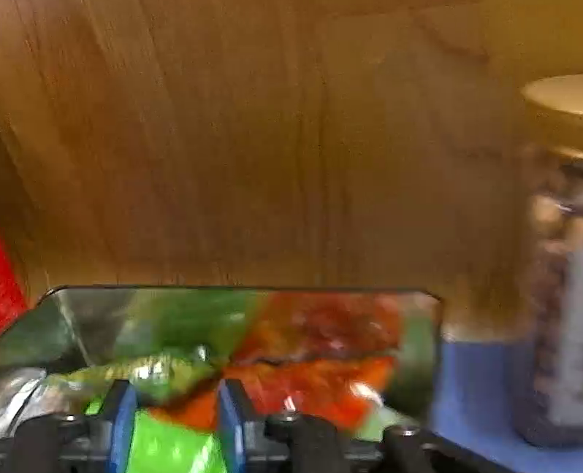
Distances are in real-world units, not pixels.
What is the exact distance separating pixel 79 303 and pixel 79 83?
0.440 ft

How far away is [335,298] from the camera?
0.233 meters

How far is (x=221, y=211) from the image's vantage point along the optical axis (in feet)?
1.074

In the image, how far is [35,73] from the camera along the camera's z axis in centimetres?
30.6

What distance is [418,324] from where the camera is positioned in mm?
211

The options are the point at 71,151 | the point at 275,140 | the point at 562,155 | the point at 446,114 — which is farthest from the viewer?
the point at 71,151

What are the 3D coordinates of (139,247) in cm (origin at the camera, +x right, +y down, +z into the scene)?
(-10.2, 0.7, 35.6)

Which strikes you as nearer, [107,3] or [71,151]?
[107,3]

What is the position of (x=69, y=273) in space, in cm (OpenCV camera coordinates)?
(-16.5, 2.7, 38.0)

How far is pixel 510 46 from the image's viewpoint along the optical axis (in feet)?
0.791

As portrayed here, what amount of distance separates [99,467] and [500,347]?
0.259 metres

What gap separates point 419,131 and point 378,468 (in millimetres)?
213

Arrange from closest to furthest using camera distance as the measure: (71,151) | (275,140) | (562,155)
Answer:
1. (562,155)
2. (275,140)
3. (71,151)

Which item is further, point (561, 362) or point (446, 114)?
point (446, 114)

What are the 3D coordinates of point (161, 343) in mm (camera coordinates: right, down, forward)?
(-68, 57, 277)

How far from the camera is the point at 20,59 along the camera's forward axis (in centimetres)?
30.3

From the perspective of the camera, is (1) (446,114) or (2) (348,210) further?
(2) (348,210)

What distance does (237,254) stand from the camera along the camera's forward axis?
1.115ft

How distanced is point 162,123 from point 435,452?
0.263 metres

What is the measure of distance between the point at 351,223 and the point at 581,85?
0.501 ft

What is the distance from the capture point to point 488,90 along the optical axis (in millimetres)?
256

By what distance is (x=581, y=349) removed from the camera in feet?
0.643

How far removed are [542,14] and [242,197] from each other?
198 mm
